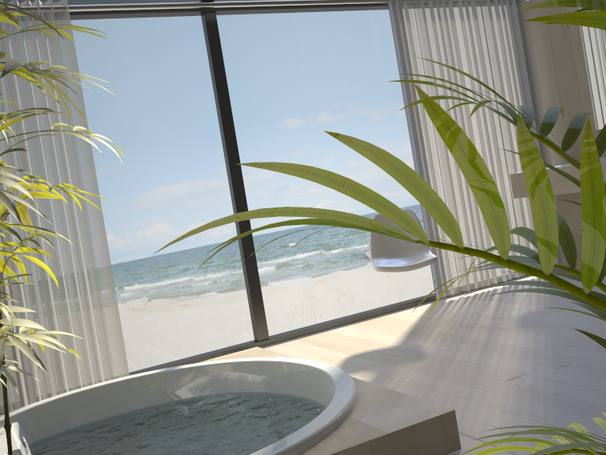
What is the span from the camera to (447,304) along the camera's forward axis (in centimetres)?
468

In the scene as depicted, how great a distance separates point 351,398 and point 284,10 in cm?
285

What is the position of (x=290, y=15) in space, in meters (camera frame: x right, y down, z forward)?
(-0.28, -4.53, 14.98)

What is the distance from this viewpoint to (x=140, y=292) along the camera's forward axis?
560 inches

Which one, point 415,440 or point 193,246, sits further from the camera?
point 193,246

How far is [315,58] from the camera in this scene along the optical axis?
15077mm

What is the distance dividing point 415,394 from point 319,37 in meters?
13.1

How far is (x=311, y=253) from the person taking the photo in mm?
15153

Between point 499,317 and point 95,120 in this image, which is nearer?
point 499,317

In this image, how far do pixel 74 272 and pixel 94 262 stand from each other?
0.12 metres

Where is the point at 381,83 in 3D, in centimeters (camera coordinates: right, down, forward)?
(171, -313, 1527)

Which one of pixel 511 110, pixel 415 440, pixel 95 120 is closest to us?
pixel 511 110

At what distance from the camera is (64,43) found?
378cm

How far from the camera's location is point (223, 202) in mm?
14743

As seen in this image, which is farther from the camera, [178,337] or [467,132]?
[178,337]

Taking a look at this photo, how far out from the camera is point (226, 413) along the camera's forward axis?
300 cm

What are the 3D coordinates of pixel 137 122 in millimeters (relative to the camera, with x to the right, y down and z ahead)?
(-3338, -2107, 14244)

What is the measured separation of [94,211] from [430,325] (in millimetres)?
1996

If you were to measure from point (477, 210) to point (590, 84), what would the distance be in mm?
1165

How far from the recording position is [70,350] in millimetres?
1460

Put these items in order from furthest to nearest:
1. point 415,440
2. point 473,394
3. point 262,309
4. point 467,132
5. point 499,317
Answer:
point 467,132 → point 262,309 → point 499,317 → point 473,394 → point 415,440

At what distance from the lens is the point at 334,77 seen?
15.2 m

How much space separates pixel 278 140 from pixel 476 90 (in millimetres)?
10198
